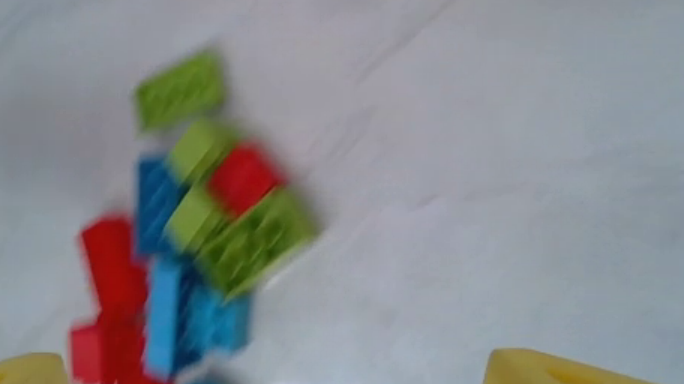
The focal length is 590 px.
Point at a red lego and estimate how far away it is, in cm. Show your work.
Pixel: (246, 176)
Endpoints: (219, 201), (266, 159)
Apparent size = sqrt((266 - 219)**2 + (201 - 159)**2) = 63 px
Real size ~ 3.6 cm
Depth = focal length * real size / apparent size = 590 * 3.6 / 63 = 33.7 cm
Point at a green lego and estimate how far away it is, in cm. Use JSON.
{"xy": [183, 90], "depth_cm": 36.2}
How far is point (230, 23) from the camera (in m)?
0.358
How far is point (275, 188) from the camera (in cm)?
31.7
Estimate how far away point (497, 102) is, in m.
0.274
